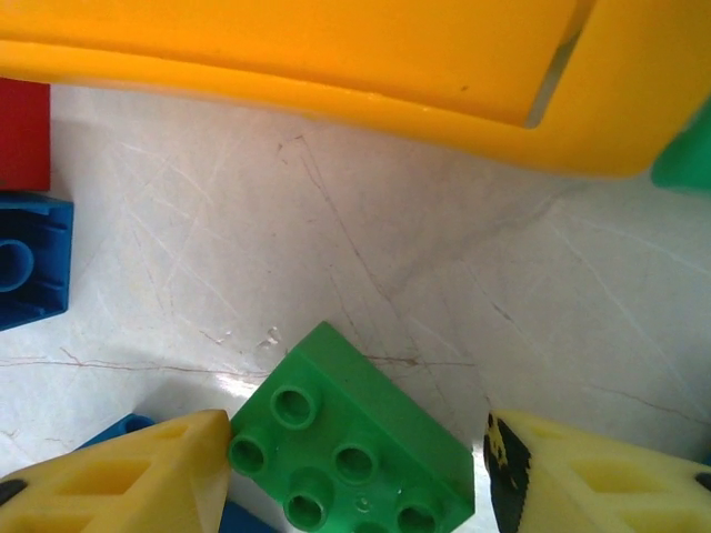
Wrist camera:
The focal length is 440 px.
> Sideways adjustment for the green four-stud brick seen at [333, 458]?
Left by 0.005 metres
